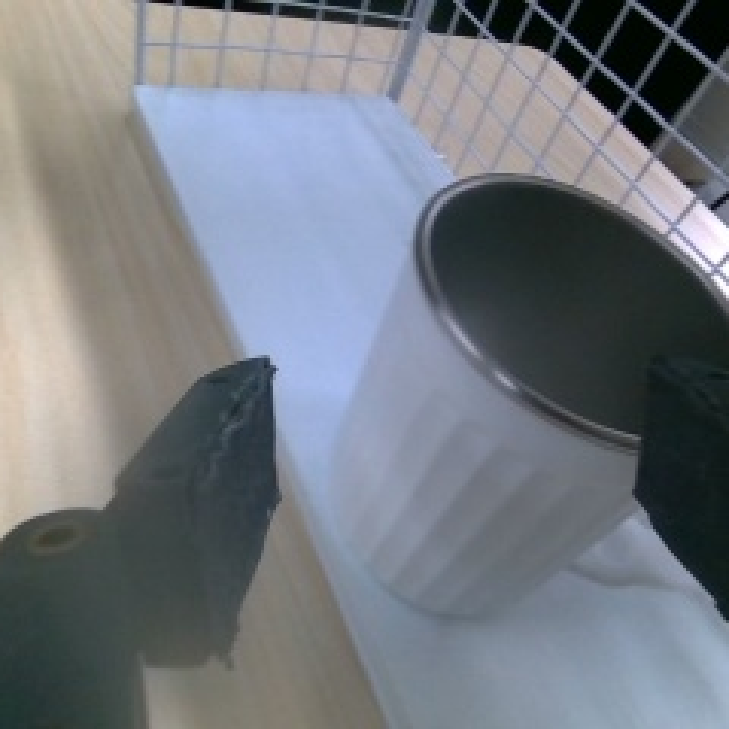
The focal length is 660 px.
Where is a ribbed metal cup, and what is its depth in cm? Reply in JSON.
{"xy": [517, 411], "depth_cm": 13.1}
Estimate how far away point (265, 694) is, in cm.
18.3
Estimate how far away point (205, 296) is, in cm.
27.2
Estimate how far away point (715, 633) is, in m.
0.230
